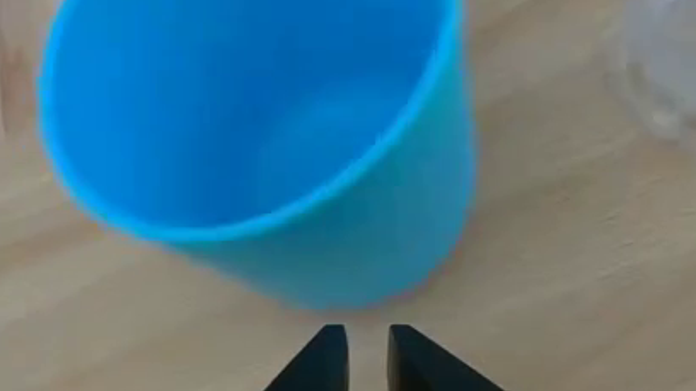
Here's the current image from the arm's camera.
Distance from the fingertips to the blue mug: 8.7 cm.
